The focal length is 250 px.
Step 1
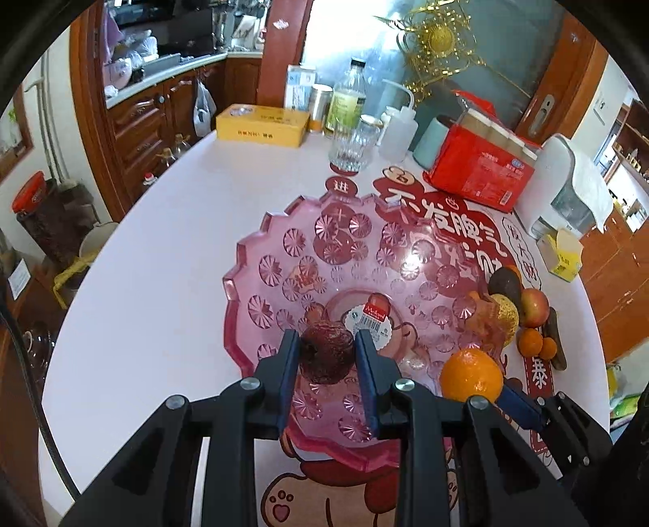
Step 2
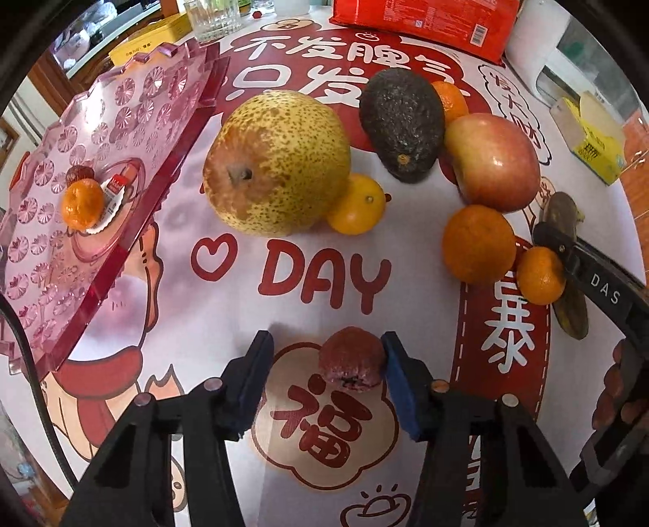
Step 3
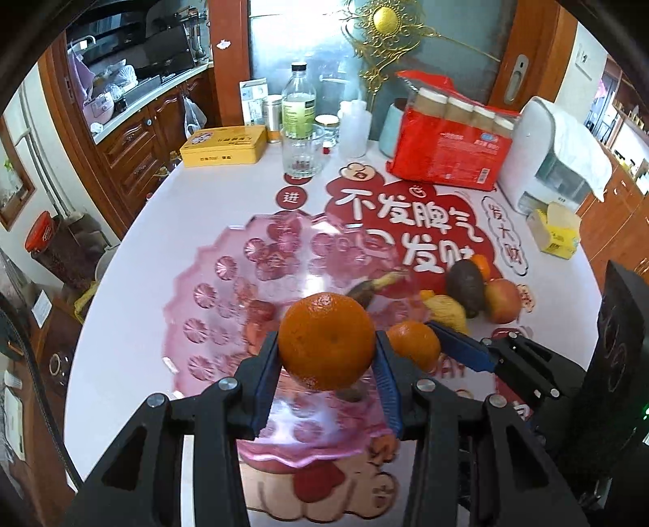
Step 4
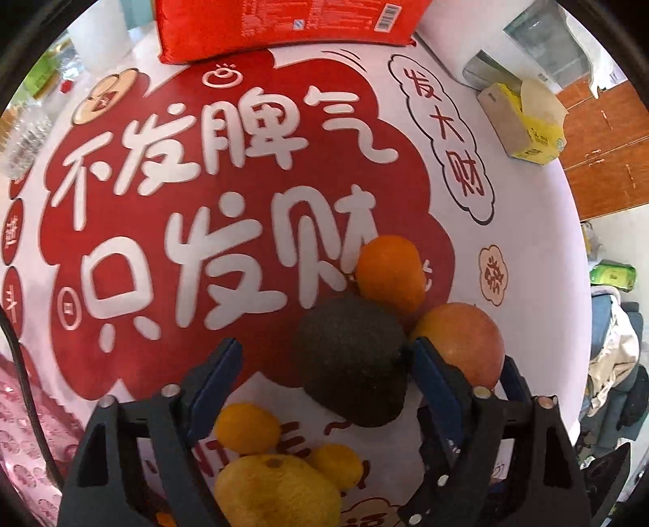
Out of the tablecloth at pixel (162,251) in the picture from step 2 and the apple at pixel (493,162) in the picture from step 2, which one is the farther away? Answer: I'd go with the tablecloth.
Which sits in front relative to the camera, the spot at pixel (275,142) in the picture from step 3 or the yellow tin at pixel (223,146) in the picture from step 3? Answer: The yellow tin at pixel (223,146) in the picture from step 3 is closest.
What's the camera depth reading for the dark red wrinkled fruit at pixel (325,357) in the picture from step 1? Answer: About 11.8 centimetres.
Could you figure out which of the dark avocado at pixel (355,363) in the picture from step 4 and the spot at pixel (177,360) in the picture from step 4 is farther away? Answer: The spot at pixel (177,360) in the picture from step 4 is the farther one.
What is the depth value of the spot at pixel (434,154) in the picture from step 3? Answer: The camera is 41.1 centimetres from the spot at pixel (434,154) in the picture from step 3.
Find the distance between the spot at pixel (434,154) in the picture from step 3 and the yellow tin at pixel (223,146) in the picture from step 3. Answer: About 42.6 centimetres apart.
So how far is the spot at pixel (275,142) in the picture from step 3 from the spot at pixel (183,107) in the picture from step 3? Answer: It's about 139.7 centimetres.
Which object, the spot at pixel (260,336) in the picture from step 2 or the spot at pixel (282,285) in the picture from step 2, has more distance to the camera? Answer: The spot at pixel (282,285) in the picture from step 2 is deeper.
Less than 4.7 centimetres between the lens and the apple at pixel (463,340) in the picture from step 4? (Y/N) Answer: N
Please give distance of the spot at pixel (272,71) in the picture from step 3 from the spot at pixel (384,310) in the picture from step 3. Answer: Around 59.2 centimetres.
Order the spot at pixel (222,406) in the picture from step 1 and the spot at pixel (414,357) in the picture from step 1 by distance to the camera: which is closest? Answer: That's the spot at pixel (222,406) in the picture from step 1.
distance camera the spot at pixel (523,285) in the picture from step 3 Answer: Roughly 35.7 centimetres.
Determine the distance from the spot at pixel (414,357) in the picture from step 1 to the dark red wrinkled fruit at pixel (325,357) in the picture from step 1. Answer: Approximately 17.5 centimetres.
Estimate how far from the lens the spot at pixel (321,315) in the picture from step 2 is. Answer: Estimated at 13.1 centimetres.
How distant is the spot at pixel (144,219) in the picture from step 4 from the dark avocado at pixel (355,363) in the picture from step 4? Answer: About 14.8 centimetres apart.
